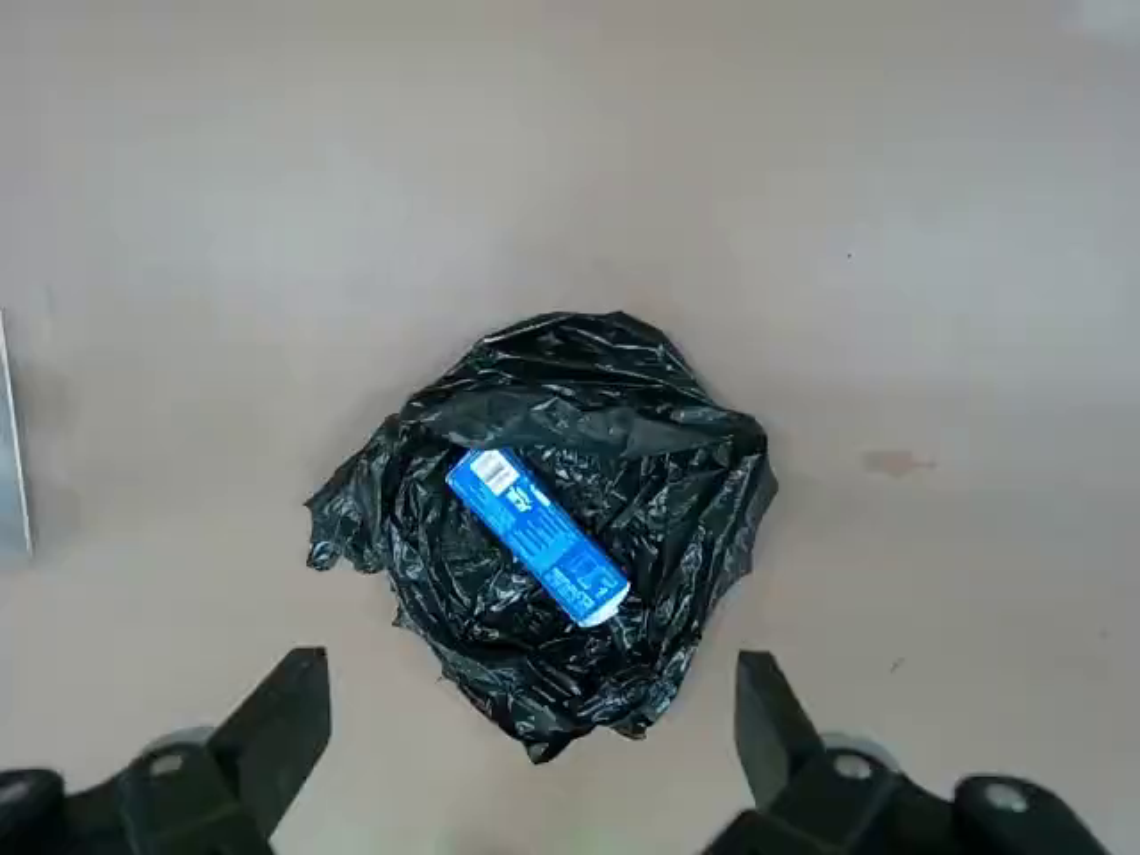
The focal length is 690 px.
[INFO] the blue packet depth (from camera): 583 mm
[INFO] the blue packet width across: 59 mm
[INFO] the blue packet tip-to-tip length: 190 mm
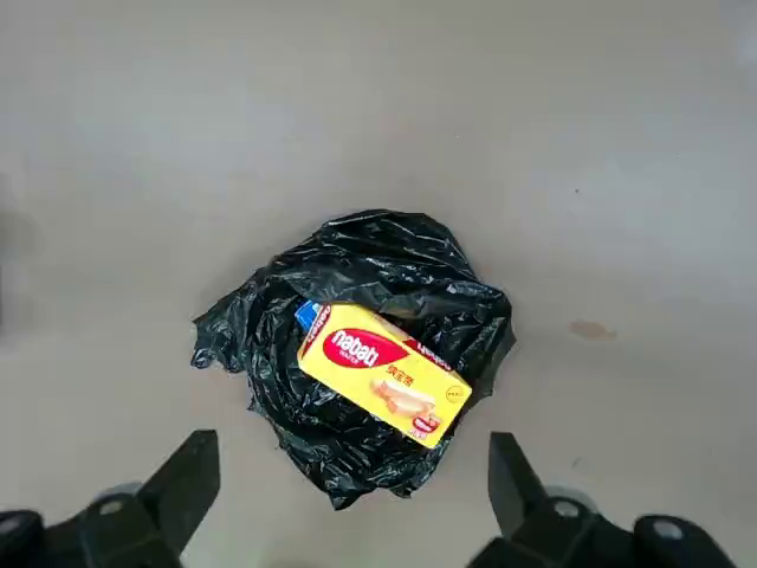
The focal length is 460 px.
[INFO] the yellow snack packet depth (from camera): 550 mm
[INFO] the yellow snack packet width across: 103 mm
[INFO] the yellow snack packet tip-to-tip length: 211 mm
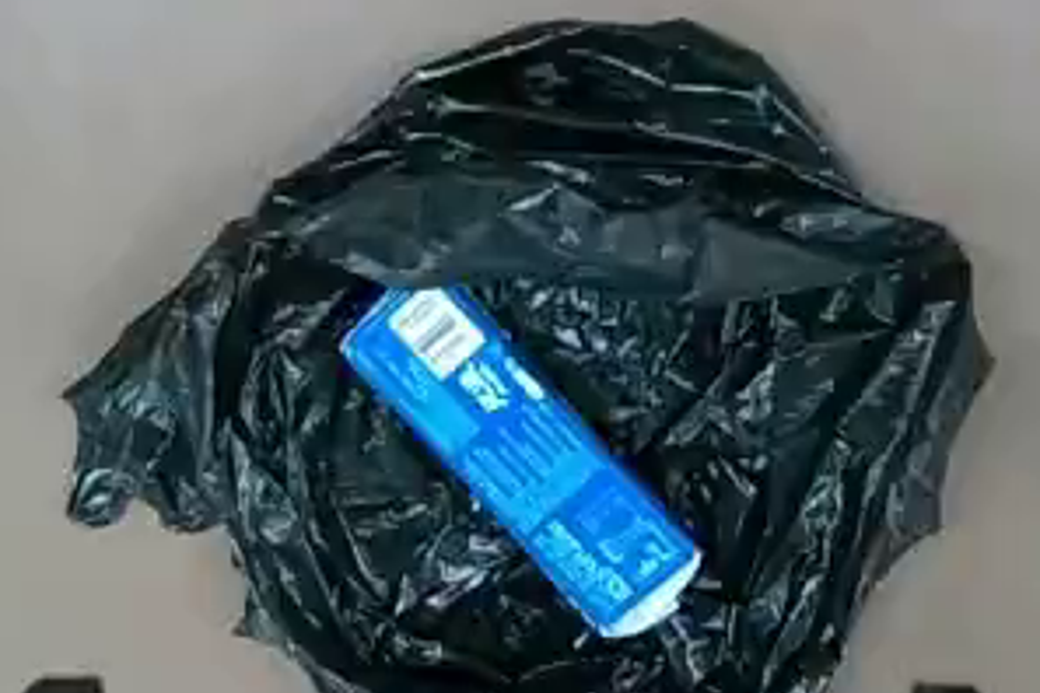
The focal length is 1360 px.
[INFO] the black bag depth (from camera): 627 mm
